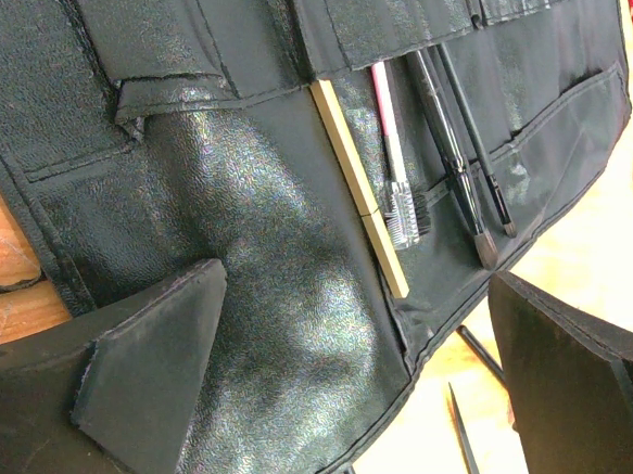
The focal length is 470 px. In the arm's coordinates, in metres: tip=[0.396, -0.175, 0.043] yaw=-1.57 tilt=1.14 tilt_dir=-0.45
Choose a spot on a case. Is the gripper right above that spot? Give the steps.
Case: pixel (247, 193)
Going straight down, the gripper lands at: (299, 273)
Gap right in the image ≈ -0.023 m
Gap up in the image ≈ 0.027 m
Image right, in the arm's axes = (cos(yaw), sin(yaw)) = (cos(-1.57), sin(-1.57)) = (0.001, -1.000)
Image up, in the arm's axes = (-sin(yaw), cos(yaw)) = (1.000, 0.001)
Move = gap right × image right + gap up × image up = -0.023 × (0.001, -1.000) + 0.027 × (1.000, 0.001) = (0.027, 0.023) m
Goal = tip + move = (0.396, -0.175) + (0.027, 0.023) = (0.423, -0.152) m
Distance to move = √(0.027² + 0.023²) = 0.035 m
Lined up (within 0.02 m)? 0.035 ≥ 0.02, so no
